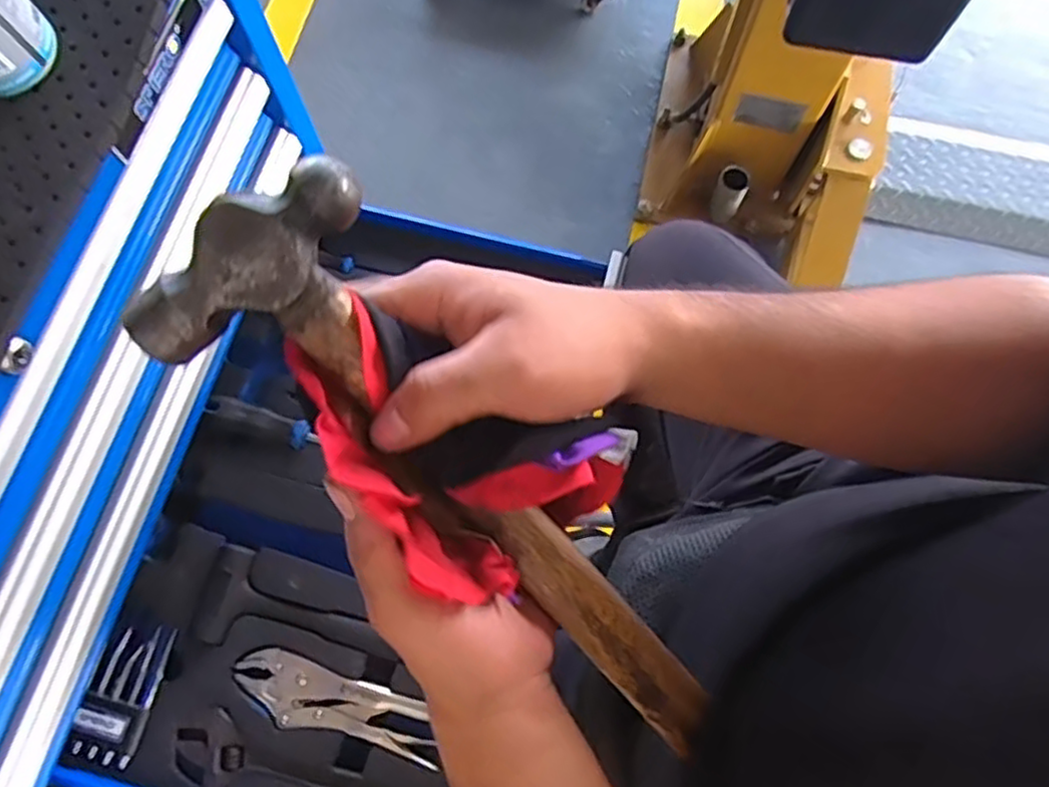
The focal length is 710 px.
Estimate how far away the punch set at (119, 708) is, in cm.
63.6
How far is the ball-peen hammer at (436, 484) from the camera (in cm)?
29.5
